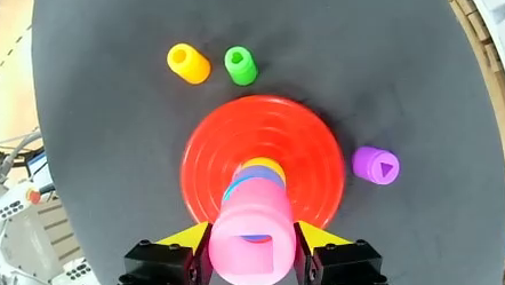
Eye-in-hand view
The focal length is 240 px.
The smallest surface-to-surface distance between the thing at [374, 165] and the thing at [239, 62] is 131 mm.
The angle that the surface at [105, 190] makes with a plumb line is 90°.
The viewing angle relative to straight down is 5°.
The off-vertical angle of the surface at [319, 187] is 87°.
